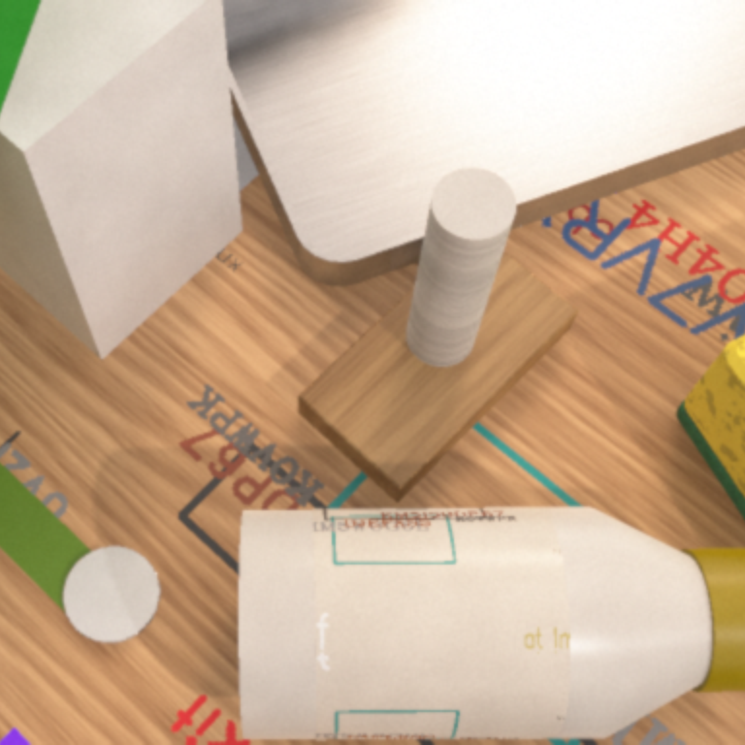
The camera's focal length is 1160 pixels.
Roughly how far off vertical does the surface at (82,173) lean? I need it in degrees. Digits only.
0
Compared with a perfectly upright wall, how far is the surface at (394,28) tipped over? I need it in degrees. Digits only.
90
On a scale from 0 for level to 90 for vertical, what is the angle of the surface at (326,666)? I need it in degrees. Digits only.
32
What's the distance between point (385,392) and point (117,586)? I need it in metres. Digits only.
0.08
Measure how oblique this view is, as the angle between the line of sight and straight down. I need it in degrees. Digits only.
24
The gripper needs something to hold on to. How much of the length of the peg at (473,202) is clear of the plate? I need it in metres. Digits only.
0.06
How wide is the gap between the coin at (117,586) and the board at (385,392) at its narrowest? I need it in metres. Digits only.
0.05
